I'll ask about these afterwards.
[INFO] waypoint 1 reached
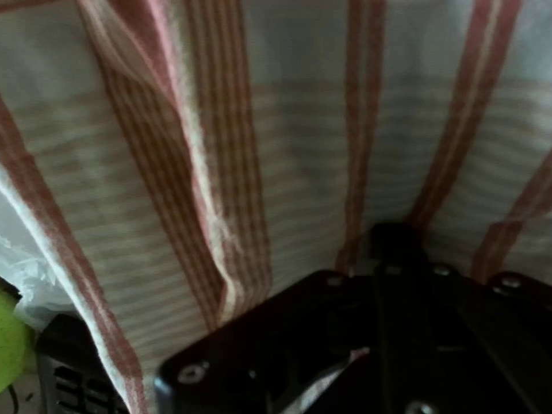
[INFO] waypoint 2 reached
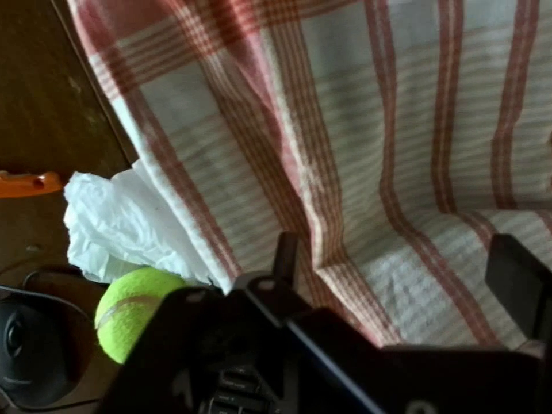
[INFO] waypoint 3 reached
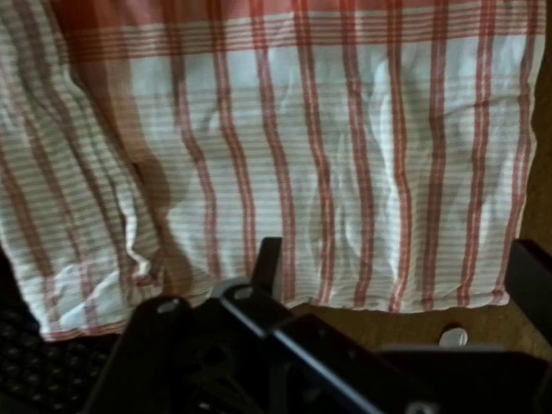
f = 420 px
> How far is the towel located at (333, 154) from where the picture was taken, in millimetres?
It's roughly 292 mm from the lens.
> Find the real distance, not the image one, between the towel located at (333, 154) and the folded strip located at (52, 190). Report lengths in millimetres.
Close to 202 mm.
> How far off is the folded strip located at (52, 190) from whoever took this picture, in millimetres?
It's 316 mm away.
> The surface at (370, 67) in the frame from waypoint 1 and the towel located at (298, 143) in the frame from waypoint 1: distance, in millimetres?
Best guess: 28 mm.
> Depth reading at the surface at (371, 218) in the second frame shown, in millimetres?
Depth: 218 mm.
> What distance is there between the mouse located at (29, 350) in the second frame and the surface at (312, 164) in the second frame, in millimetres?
Straight line: 277 mm.
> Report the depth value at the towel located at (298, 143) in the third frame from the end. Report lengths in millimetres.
Depth: 121 mm.
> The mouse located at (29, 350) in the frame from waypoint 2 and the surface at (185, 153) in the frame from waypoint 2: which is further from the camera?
The mouse located at (29, 350) in the frame from waypoint 2 is the more distant one.
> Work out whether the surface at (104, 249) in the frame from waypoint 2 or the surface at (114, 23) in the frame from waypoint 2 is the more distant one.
the surface at (104, 249) in the frame from waypoint 2
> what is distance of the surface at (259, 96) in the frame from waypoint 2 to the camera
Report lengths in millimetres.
Its depth is about 195 mm.
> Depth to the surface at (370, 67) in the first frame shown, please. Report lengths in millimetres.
That's 110 mm.
